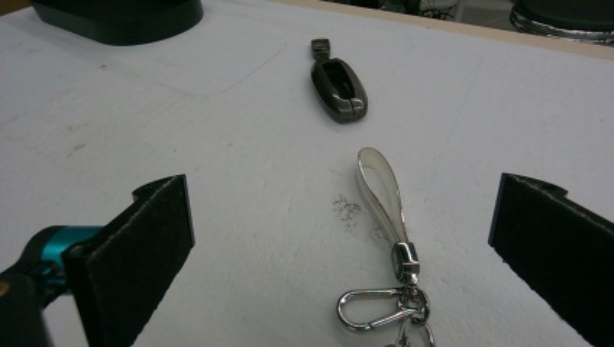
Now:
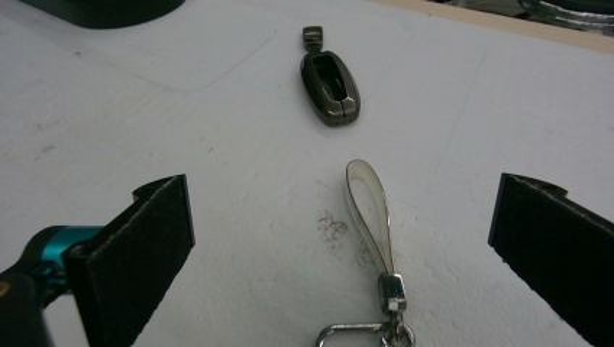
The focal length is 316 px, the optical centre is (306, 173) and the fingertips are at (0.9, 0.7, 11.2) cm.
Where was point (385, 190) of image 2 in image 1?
[395, 175]
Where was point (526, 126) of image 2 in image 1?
[523, 120]
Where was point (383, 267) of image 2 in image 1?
[397, 239]
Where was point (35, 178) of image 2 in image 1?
[68, 172]
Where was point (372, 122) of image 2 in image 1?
[380, 118]
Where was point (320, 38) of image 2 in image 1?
[328, 48]
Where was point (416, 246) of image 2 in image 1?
[425, 223]
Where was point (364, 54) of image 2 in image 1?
[368, 62]
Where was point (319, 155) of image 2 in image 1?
[331, 147]
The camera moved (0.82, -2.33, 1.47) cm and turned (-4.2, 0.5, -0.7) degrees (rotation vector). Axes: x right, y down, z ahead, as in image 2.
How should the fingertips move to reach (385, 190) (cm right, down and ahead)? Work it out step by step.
Same point in image 1: (395, 175)
Lens distortion: small
Without the rotation = (395, 175) rotated by (4.2, -0.5, 0.7) degrees = (392, 153)
Parallax in y = 153 - 190 = -37 px
Pixels from centre = 153 - 173 = -20 px
Depth = (focal length · move down - pixels from centre · move ahead) / parallax = (316 · (-2.33) - (-20) · 1.47) / (-37) = (-736.28 - (-29.4)) / (-37) = -706.88 / (-37) = 19.1 cm
Right of the camera = (x - centre x) · depth / focal length = (385 - 306) · 19.1 / 316 = 4.8 cm
Down from the camera = (y - centre y) · depth / focal length = (190 - 173) · 19.1 / 316 = 1.0 cm
From the fingertips = (right, down, depth) - fingertips = (4.8, 1.0, 19.1) - (0.9, 0.7, 11.2) = (3.9, 0.3, 7.9) cm
If I closed now, would that point be between the fingertips? no
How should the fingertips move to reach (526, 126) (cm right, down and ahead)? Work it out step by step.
Same point in image 1: (523, 120)
Lens distortion: small
Without the rotation = (523, 120) rotated by (4.2, -0.5, 0.7) degrees = (523, 99)
Parallax in y = 99 - 126 = -27 px
Pixels from centre = 99 - 173 = -74 px
Depth = (focal length · move down - pixels from centre · move ahead) / parallax = (316 · (-2.33) - (-74) · 1.47) / (-27) = (-736.28 - (-108.78)) / (-27) = -627.5 / (-27) = 23.2 cm
Right of the camera ≈ 16.3 cm
Down from the camera ≈ -3.5 cm
From the fingertips = (right, down, depth) - fingertips = (16.3, -3.5, 23.2) - (0.9, 0.7, 11.2) = (15.4, -4.2, 12.0) cm
If I closed now, would that point be between the fingertips? no
